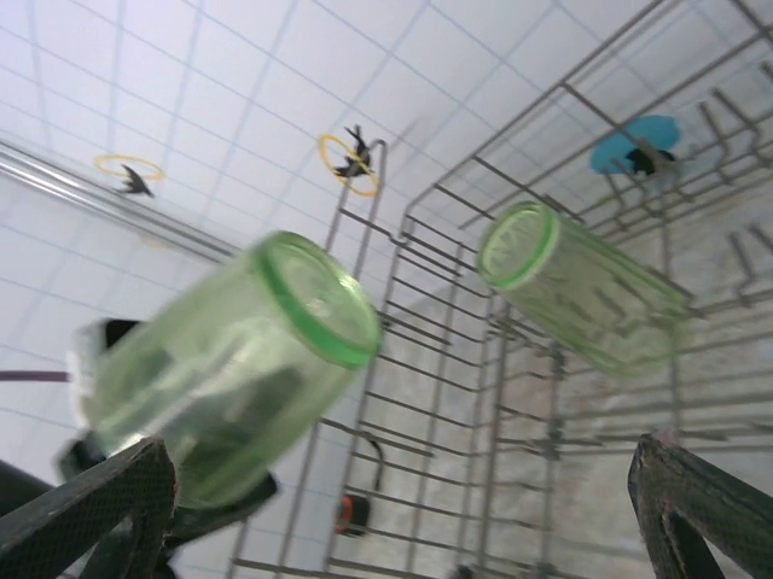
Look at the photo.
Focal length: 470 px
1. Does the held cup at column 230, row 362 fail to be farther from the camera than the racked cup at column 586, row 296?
Yes.
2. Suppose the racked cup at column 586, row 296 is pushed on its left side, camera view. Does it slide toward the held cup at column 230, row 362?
No.
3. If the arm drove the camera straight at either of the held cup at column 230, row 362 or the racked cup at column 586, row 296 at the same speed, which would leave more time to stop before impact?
The racked cup.
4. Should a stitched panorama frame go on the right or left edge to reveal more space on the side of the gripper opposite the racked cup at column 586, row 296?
Left.
